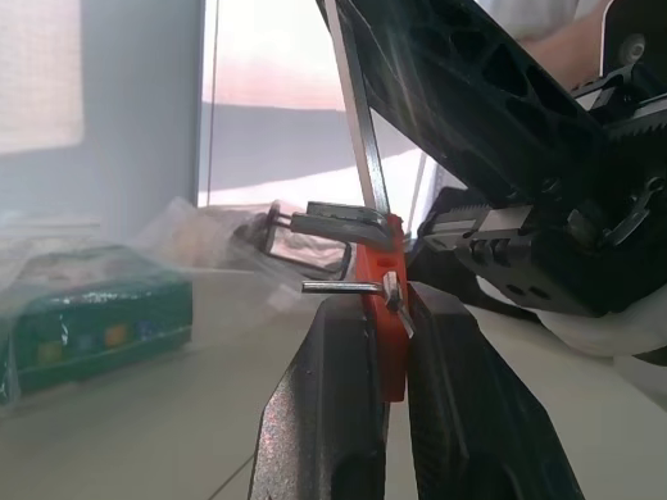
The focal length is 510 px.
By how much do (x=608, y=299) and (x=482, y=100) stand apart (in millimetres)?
56

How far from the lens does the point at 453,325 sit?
7.7 cm

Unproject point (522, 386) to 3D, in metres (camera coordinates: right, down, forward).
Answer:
(0.026, 0.019, 0.068)

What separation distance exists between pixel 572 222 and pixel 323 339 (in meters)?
0.07

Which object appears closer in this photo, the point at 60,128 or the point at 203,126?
the point at 60,128

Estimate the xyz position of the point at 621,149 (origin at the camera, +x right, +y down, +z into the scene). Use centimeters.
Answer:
(6.3, -2.2, 11.1)

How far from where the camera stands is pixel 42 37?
0.74 metres

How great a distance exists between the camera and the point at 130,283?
0.45m

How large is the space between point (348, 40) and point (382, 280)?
51mm

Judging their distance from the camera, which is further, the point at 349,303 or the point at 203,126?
the point at 203,126

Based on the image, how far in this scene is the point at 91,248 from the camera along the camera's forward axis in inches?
20.04

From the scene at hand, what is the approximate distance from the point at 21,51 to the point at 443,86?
0.81 m

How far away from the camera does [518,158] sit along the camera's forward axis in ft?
0.36

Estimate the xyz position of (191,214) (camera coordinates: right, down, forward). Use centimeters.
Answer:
(-19.0, -4.7, 68.3)

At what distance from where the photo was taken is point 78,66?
2.633ft

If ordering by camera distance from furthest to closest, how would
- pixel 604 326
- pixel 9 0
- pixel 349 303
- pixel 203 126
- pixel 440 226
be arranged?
1. pixel 203 126
2. pixel 9 0
3. pixel 440 226
4. pixel 604 326
5. pixel 349 303

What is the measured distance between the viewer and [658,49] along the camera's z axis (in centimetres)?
13.9

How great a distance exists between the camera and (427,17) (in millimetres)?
102

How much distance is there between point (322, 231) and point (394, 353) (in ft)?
0.09

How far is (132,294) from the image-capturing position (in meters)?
0.44

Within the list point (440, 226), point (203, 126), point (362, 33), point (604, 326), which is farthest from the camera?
point (203, 126)

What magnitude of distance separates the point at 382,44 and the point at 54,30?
2.715 feet
